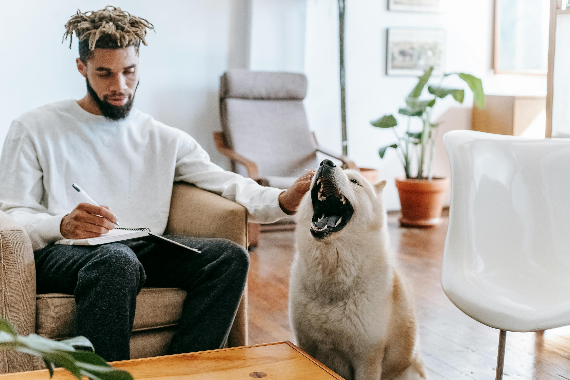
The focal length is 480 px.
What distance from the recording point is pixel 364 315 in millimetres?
1203

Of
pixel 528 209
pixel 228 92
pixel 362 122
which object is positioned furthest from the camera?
pixel 362 122

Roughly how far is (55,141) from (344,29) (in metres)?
2.96

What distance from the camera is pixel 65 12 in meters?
3.25

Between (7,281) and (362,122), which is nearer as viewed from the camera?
(7,281)

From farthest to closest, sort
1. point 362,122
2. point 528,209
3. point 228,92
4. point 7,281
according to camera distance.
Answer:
point 362,122 → point 228,92 → point 528,209 → point 7,281

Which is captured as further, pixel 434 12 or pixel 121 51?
pixel 434 12

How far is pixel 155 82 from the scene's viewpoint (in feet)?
11.8

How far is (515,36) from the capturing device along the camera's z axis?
4598mm

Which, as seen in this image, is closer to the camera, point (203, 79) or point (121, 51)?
point (121, 51)

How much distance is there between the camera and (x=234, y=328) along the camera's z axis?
1510 mm

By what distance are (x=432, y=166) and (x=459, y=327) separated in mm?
2721

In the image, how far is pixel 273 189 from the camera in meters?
1.52

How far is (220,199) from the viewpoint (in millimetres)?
1592

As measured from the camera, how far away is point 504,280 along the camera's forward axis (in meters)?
1.33

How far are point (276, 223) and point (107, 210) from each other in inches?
91.1

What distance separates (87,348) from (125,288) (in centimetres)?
18

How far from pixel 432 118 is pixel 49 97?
3250mm

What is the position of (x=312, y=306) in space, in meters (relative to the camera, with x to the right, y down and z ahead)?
(0.07, 0.30, 1.24)

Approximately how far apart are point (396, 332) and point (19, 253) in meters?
0.97

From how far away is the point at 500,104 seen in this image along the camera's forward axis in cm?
433

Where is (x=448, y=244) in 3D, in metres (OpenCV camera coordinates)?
(0.48, 0.16, 1.42)

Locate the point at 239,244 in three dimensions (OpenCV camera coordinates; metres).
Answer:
(-0.14, 0.17, 1.50)
